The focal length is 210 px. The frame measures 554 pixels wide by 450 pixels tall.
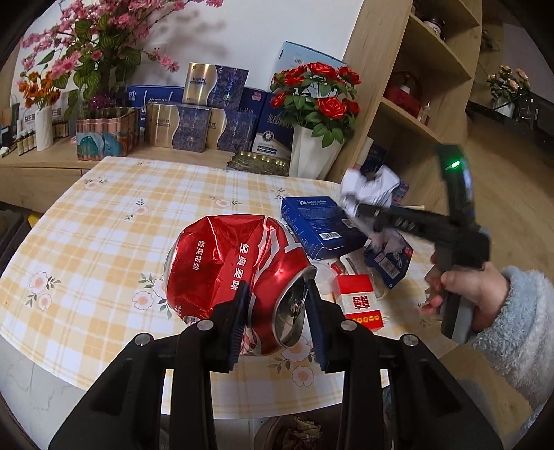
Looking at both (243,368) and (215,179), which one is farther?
(215,179)

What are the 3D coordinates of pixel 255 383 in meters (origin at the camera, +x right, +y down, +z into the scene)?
(-0.021, 0.159, 0.179)

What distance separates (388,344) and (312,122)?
0.582 meters

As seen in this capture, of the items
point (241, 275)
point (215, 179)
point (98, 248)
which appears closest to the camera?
point (241, 275)

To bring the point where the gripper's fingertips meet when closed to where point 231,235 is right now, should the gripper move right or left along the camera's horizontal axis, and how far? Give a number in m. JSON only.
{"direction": "left", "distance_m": 0.027}

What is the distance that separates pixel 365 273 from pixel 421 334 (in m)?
0.166

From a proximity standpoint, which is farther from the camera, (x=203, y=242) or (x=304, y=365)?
(x=304, y=365)

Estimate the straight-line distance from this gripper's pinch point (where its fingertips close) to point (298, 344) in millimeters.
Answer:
146

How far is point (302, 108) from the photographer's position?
0.529 meters

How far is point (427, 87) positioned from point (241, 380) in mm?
1242

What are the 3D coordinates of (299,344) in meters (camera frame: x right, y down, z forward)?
(0.029, 0.139, 0.230)

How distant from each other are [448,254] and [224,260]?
210mm

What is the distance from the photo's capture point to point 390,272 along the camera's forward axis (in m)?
0.323

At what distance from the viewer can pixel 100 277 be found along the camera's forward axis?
8.09 inches

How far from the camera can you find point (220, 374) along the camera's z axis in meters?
0.176

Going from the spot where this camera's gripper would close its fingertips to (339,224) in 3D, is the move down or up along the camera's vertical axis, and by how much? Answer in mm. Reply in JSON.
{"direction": "up", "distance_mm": 45}

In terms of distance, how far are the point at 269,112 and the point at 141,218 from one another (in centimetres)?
64.6

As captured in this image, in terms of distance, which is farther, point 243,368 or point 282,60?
point 282,60

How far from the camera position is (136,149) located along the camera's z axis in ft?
1.991

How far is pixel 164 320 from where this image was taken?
0.203 m

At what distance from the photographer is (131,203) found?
0.337 m

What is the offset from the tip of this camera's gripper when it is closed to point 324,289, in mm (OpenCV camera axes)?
(76, 57, 183)

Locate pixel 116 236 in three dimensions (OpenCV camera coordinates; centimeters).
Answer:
(-24.8, 1.1, 26.6)

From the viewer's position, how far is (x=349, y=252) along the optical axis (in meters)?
0.363

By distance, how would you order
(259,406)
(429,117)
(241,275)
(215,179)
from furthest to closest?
(429,117)
(215,179)
(259,406)
(241,275)

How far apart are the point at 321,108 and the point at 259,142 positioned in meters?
0.380

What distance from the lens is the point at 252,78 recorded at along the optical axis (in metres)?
0.725
